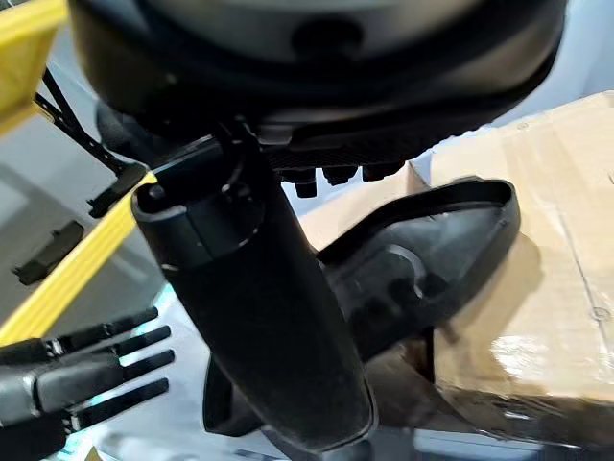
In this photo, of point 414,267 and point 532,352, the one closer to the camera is point 532,352.
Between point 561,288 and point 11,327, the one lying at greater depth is point 11,327.
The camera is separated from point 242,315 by 63 mm.
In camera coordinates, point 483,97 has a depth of 60 mm.
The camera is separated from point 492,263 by 184 mm.
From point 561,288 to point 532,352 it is 46 mm.
